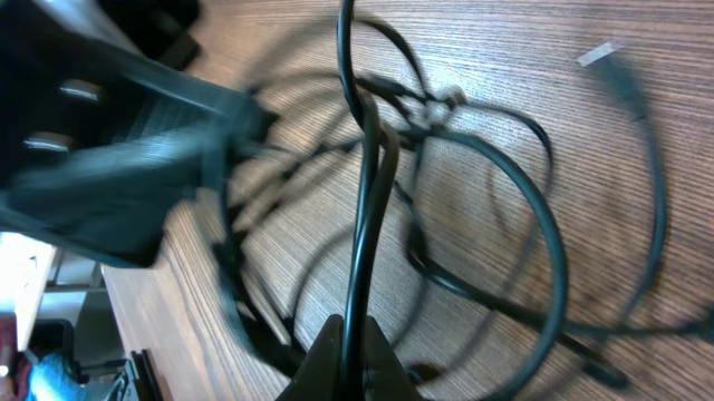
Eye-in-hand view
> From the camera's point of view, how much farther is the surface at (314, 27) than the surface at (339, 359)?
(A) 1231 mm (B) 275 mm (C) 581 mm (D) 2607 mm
(B) 275 mm
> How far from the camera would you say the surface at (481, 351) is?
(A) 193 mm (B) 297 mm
(A) 193 mm
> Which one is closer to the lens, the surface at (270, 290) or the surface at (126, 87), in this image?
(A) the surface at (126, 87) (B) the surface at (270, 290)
(A) the surface at (126, 87)
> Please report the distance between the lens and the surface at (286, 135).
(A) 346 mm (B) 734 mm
(A) 346 mm
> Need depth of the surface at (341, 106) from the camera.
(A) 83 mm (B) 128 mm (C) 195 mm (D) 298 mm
(D) 298 mm
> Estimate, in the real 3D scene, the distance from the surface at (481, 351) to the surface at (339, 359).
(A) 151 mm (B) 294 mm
(A) 151 mm
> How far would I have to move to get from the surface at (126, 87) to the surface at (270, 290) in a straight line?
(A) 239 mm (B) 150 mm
(A) 239 mm
